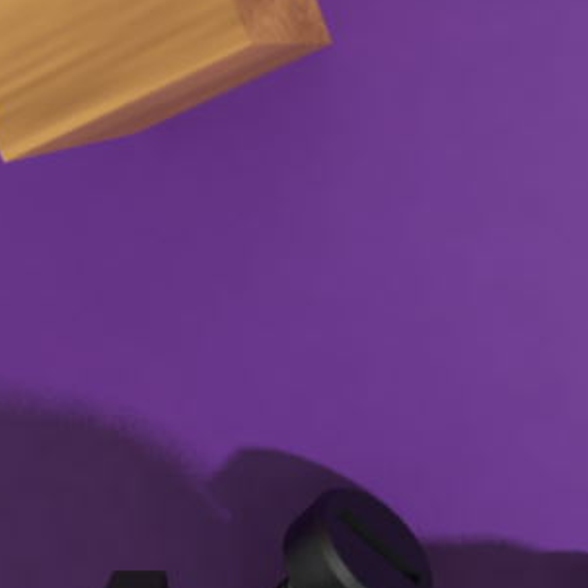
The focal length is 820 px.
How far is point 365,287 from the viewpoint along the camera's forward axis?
0.387 feet

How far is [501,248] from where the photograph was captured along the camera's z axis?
0.364 feet

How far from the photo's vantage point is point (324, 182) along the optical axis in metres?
0.12

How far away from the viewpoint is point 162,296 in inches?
5.04

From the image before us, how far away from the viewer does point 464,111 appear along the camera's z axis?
0.353ft

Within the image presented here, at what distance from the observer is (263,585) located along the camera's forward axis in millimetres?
138

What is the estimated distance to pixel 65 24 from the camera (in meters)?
0.09

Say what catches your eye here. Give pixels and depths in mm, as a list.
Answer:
- bolt [341, 585]: 107 mm
